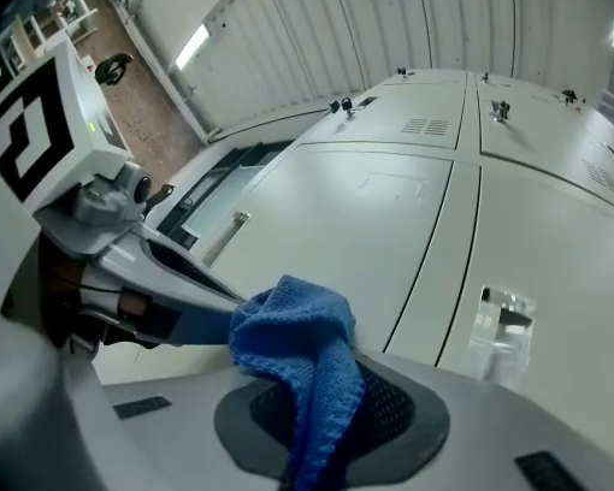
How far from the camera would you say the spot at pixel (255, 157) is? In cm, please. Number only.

294.6

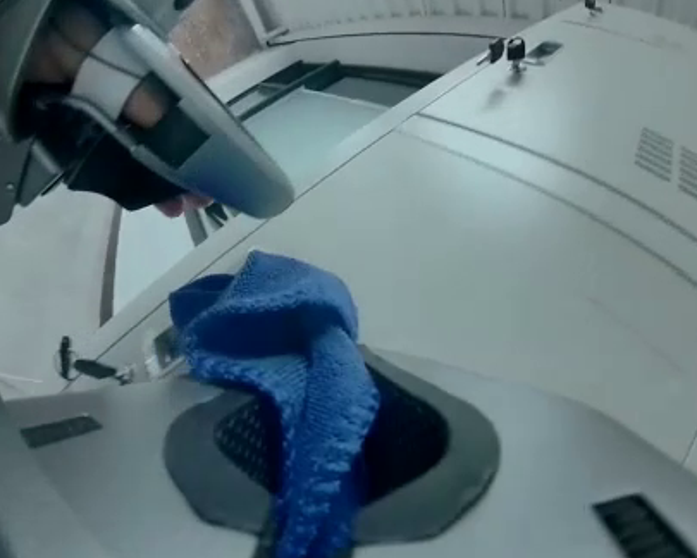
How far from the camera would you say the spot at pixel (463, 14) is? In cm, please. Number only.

127.1

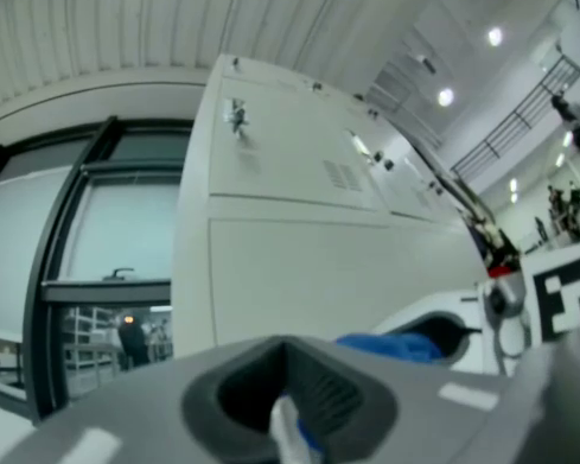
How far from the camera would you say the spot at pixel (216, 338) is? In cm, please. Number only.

11.2

